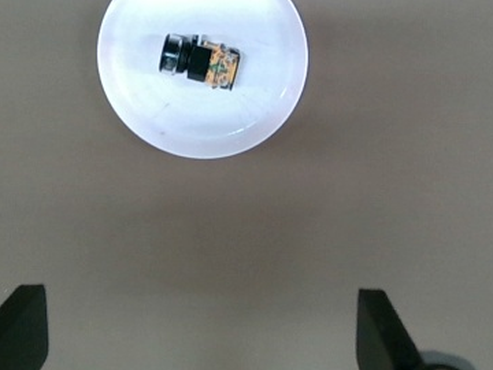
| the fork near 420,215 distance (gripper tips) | No fork in this image |
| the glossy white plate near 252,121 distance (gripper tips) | 33.7cm |
